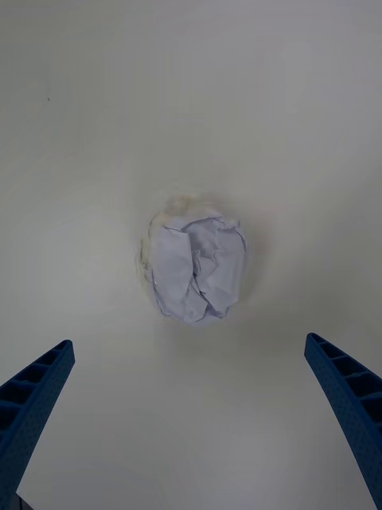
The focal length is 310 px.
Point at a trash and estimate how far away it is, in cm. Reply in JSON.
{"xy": [190, 259], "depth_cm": 15.9}
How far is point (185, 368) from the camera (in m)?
0.233
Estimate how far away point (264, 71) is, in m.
0.237
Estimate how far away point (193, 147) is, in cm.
23.7
